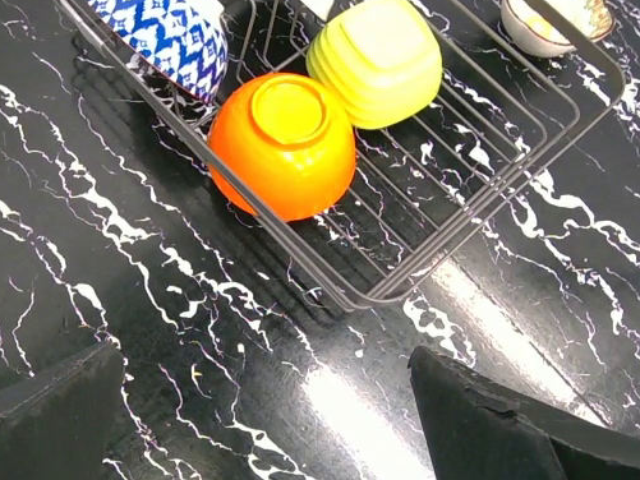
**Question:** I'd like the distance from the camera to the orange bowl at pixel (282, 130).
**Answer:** 33.9 centimeters

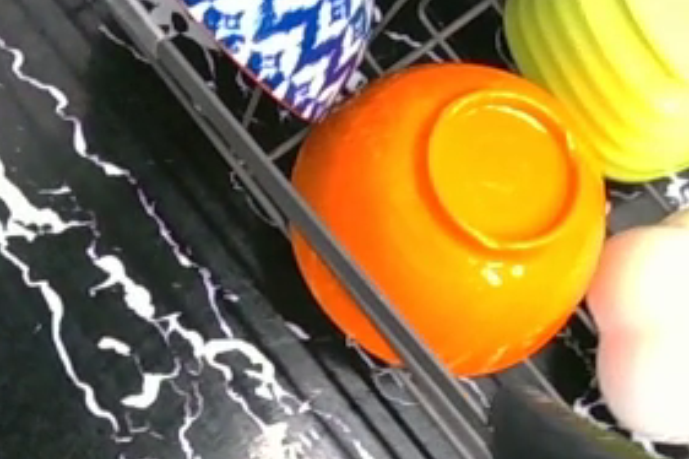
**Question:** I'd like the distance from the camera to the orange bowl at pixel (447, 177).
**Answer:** 30.6 centimeters

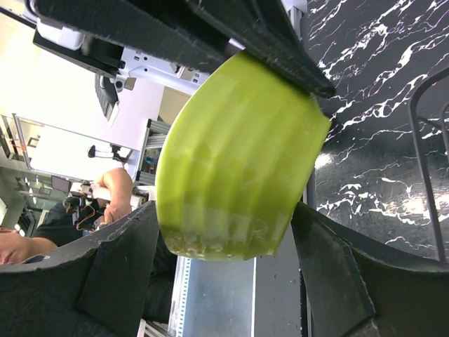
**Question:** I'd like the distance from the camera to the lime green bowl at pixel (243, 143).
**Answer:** 9.5 centimeters

